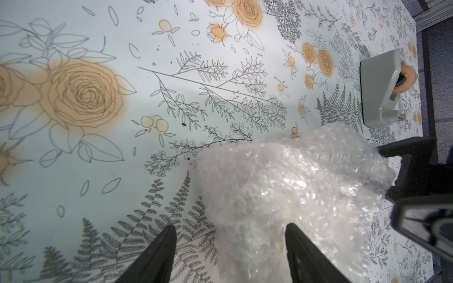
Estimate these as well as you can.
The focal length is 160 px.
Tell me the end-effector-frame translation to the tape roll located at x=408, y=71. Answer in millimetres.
right 290 mm / up 66 mm / forward 213 mm
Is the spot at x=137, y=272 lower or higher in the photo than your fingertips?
lower
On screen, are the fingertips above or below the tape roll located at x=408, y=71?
below
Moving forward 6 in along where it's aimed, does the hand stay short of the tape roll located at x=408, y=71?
yes
